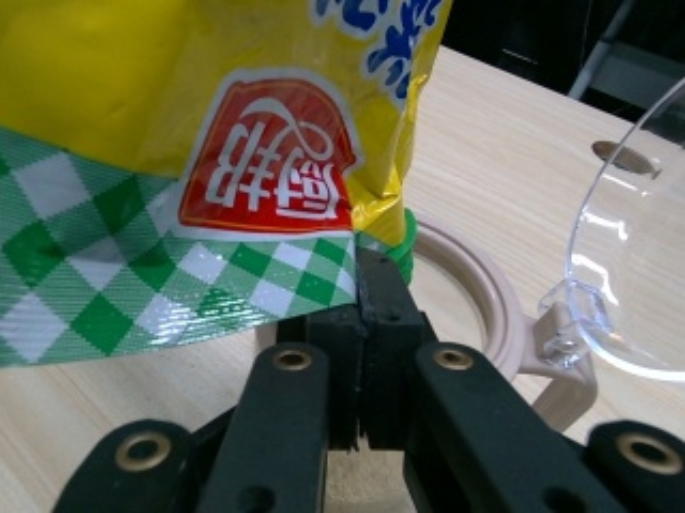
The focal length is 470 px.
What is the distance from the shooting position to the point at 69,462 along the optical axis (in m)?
0.174

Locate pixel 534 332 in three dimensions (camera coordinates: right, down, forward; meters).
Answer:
(0.050, 0.020, 0.125)

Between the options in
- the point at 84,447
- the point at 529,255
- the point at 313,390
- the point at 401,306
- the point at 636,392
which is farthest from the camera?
the point at 529,255

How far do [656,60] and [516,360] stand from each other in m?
1.702

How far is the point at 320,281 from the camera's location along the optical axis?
0.088m

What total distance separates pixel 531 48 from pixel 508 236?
75.80 inches

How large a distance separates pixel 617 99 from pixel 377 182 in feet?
5.731

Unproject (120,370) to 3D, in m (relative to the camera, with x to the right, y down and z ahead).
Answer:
(-0.101, 0.052, 0.204)

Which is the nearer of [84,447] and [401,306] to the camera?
[401,306]

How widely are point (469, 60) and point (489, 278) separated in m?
0.465

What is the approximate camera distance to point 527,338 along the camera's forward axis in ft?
0.408

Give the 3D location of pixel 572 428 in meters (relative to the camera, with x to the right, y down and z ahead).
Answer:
(0.109, 0.082, 0.230)

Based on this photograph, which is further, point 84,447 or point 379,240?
point 84,447

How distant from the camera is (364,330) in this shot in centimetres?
8.2

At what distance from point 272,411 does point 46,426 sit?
0.567 ft

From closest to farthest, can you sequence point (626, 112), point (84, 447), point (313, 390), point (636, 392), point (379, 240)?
point (313, 390), point (379, 240), point (84, 447), point (636, 392), point (626, 112)

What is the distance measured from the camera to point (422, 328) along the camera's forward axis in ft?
0.264

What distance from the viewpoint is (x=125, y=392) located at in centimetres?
19.8

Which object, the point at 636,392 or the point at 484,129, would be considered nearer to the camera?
the point at 636,392

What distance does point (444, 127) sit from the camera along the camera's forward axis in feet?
1.373

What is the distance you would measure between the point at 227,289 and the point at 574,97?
1.799m

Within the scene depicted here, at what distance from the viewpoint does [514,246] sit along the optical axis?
0.318 m

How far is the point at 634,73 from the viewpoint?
1.486 m
